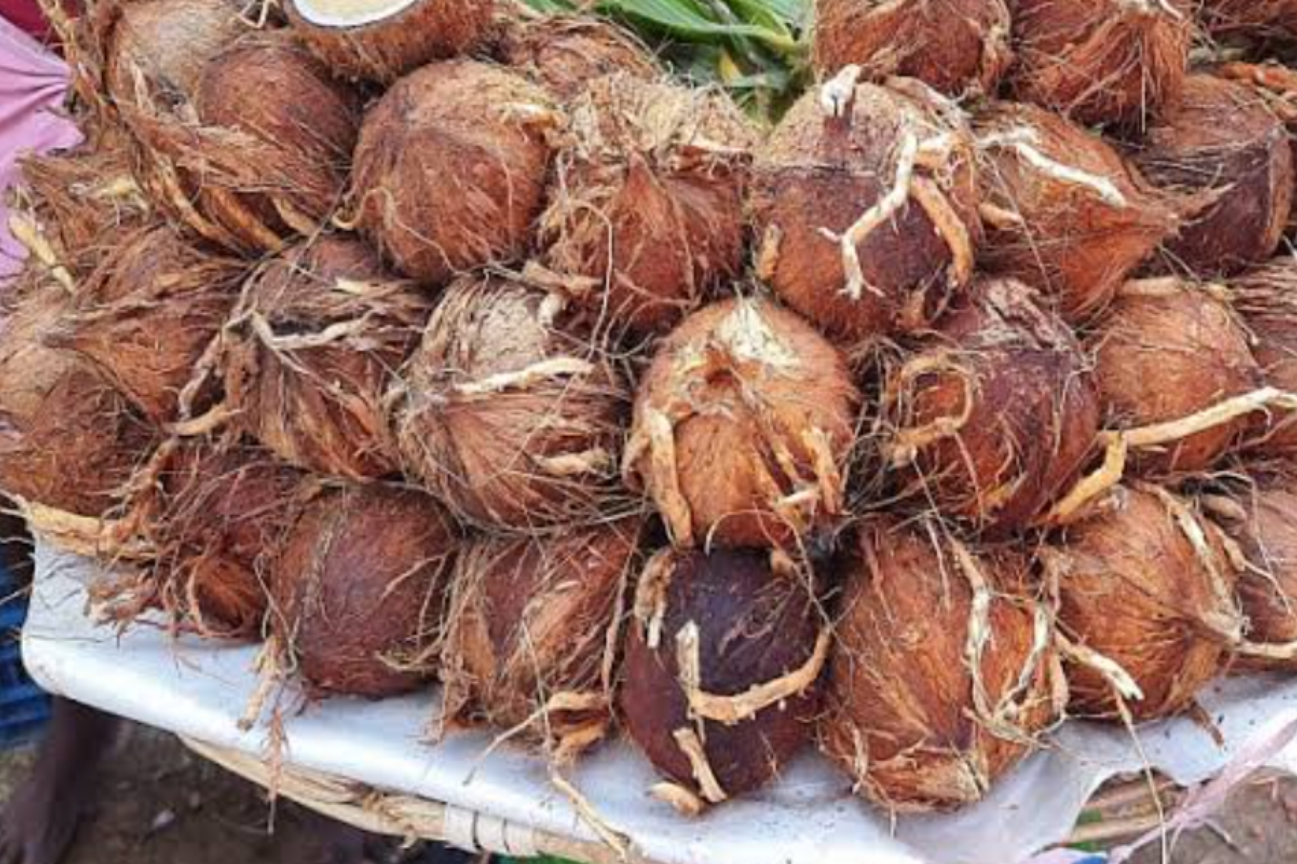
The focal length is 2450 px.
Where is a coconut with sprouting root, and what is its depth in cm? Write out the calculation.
Pixel: (939, 667)
Edge pixels: (919, 808), (953, 539)
Apparent size = √((953 - 919)² + (808 - 539)²) = 271 px
True size ≈ 12.8 cm
Depth = focal length · true size / apparent size = 2450 · 12.8 / 271 = 115.7 cm
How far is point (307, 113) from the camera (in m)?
1.26
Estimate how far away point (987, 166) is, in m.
1.21
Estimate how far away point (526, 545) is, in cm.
119.8
